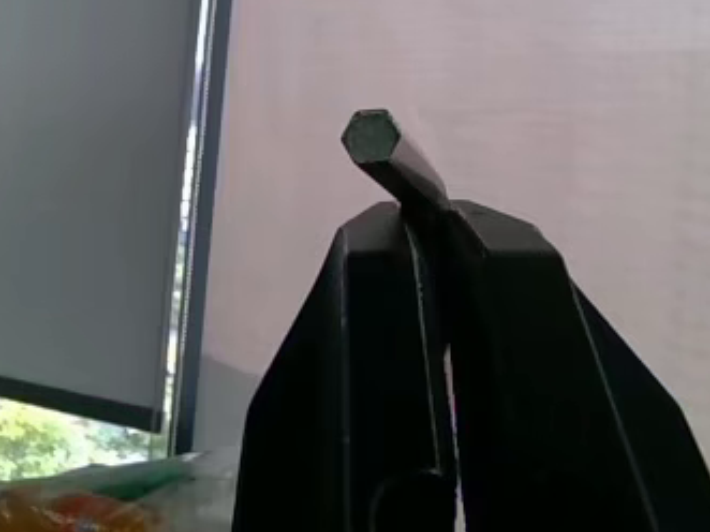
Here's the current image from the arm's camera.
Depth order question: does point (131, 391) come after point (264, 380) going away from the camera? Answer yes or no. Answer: Yes
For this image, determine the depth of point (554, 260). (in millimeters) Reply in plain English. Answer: The camera's distance to point (554, 260) comes out to 77 mm.
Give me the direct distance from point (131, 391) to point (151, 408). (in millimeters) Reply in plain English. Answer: Measured in 3D, the distance from point (131, 391) to point (151, 408) is 26 mm.
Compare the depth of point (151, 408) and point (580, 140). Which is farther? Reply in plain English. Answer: Comparing how far point (151, 408) and point (580, 140) are from the camera, the farther is point (151, 408).
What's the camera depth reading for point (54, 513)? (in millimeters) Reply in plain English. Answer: From the viewpoint of this photo, point (54, 513) is 508 mm away.
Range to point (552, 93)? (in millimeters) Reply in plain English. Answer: The depth of point (552, 93) is 670 mm.
